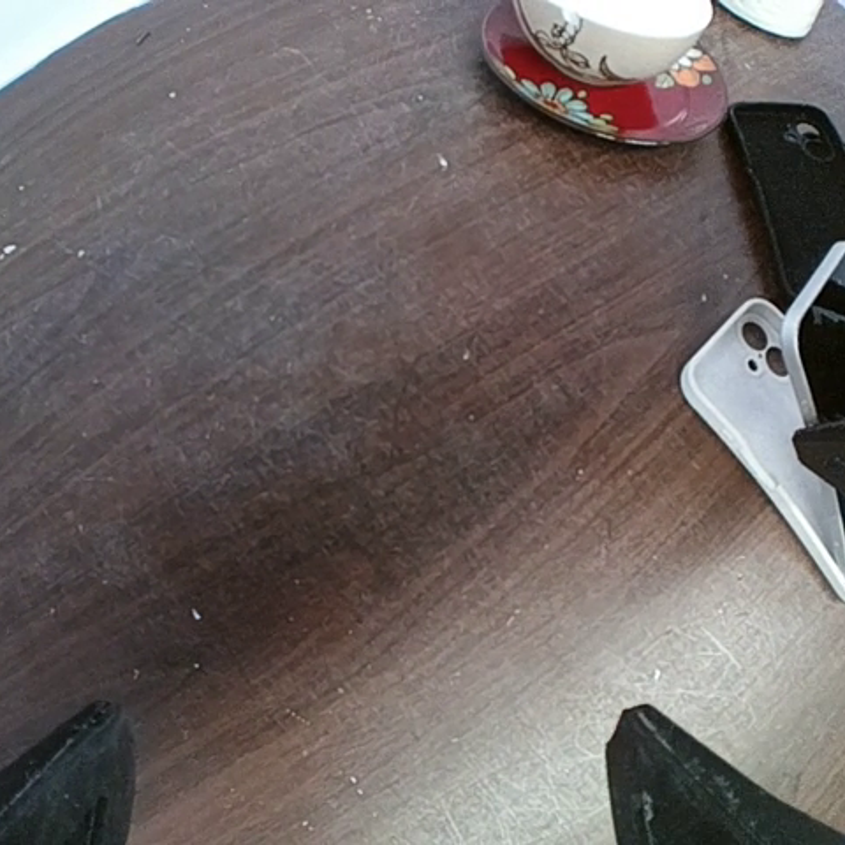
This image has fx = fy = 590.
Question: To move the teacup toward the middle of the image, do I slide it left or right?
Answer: left

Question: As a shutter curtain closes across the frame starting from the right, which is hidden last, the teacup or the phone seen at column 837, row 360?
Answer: the teacup

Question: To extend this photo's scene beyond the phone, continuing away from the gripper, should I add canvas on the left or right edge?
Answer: right

